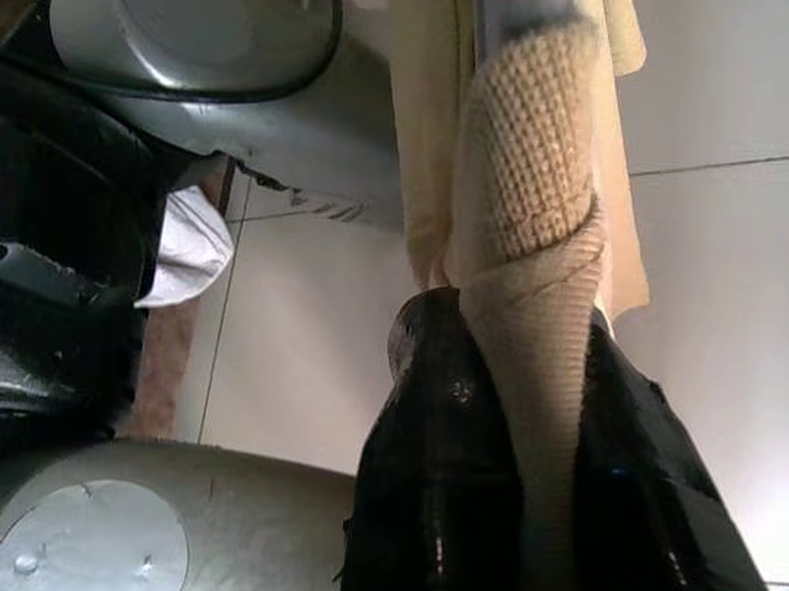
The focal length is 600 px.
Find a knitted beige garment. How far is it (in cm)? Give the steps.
Location: (527, 243)
Edge pixels: (461, 308), (589, 319)
Span in the image = sqrt((589 - 461)^2 + (319 - 308)^2) = 128 px
Real span ≈ 1.4 cm
Depth = focal length * real span / span in the image = 600 * 1.4 / 128 = 6.6 cm
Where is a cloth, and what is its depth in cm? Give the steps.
Location: (195, 256)
Edge pixels: (177, 303), (208, 200)
Span in the image = sqrt((208 - 177)^2 + (303 - 200)^2) = 108 px
Real span ≈ 16.3 cm
Depth = focal length * real span / span in the image = 600 * 16.3 / 108 = 90.6 cm
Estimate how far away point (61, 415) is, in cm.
19.8
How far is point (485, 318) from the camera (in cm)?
6.4
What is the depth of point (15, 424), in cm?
18.7
